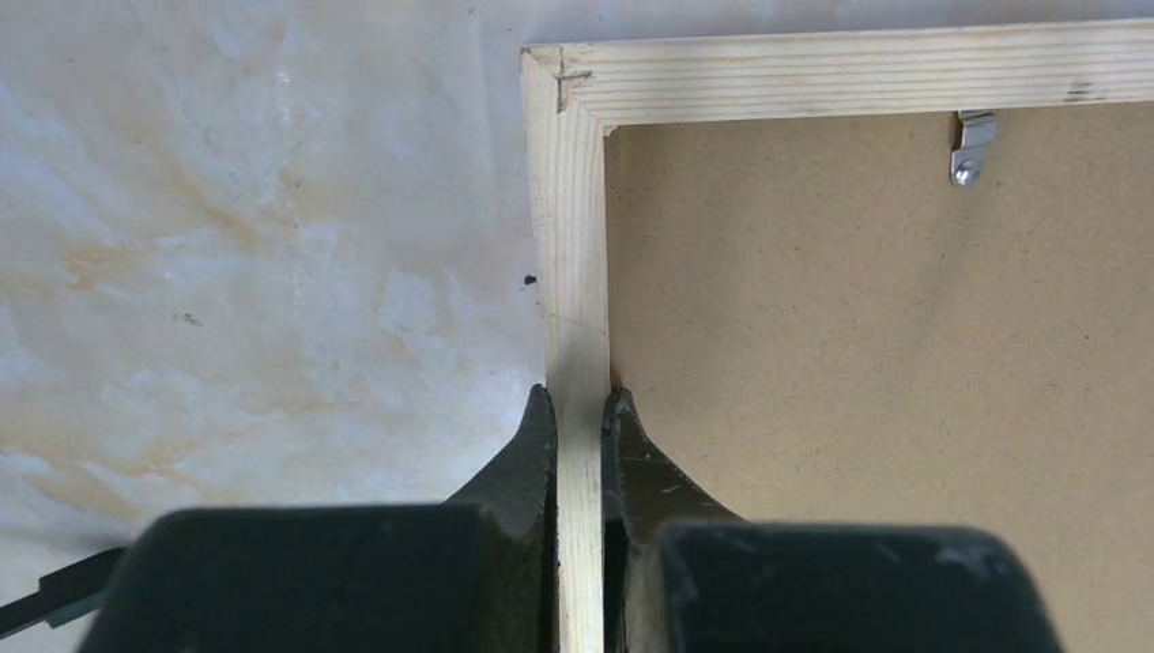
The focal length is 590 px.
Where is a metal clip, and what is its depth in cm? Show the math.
Location: (979, 121)
Endpoints: (967, 186), (979, 110)
Size in pixels = √((979 − 967)² + (186 − 110)²) = 77 px
Actual size ≈ 1.7 cm
Depth = focal length × actual size ÷ size in pixels = 590 × 1.7 ÷ 77 = 13.0 cm
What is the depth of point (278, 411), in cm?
15.9
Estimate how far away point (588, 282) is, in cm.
13.6
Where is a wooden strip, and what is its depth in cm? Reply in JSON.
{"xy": [562, 128], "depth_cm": 12.2}
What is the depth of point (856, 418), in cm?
16.5
